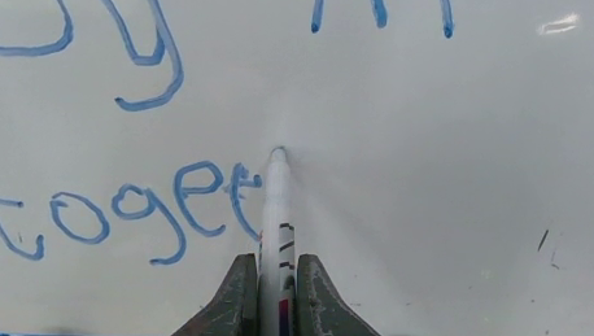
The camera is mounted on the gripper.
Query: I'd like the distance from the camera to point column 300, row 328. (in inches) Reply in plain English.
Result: Seen from the camera, point column 300, row 328 lies at a depth of 3.7 in.
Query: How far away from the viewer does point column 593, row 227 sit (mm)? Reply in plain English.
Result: Along the camera's viewing axis, point column 593, row 227 is 207 mm out.
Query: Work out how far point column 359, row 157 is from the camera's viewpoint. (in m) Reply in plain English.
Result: Seen from the camera, point column 359, row 157 lies at a depth of 0.196 m.
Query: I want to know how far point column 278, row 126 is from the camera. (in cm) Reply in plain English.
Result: From the lens, point column 278, row 126 is about 19.0 cm away.
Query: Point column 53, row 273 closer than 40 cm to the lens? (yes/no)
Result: Yes.
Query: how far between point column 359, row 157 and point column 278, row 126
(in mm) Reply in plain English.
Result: In the real scene, point column 359, row 157 and point column 278, row 126 are separated by 30 mm, point to point.
